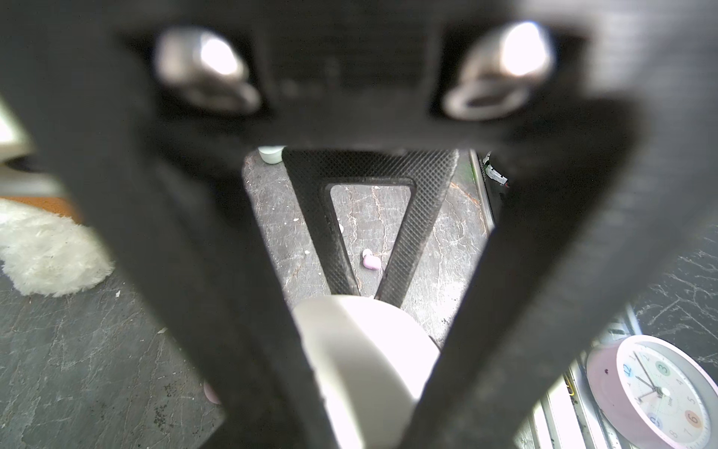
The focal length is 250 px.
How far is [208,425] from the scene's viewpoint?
226 mm

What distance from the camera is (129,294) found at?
289 mm

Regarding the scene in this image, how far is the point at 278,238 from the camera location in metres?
0.331

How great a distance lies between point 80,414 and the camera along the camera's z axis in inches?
9.00

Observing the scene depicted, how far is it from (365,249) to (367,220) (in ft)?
0.150

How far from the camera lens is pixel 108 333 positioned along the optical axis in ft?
0.870

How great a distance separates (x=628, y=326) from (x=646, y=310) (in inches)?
1.38

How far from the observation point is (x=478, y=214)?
1.175ft

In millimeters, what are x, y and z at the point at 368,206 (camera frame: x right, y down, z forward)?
(14, -9, 362)

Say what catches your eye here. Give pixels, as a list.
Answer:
- case (361, 362)

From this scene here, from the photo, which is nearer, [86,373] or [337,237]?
[337,237]

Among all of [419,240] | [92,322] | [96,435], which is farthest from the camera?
[92,322]

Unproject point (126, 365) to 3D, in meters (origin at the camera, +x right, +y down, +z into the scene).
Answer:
(-0.231, 0.143, 0.250)

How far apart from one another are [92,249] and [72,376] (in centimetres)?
11.4

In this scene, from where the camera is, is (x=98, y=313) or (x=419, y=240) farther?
(x=98, y=313)

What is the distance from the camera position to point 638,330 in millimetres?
274

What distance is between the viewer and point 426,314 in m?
0.281

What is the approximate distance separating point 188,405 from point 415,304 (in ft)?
0.787
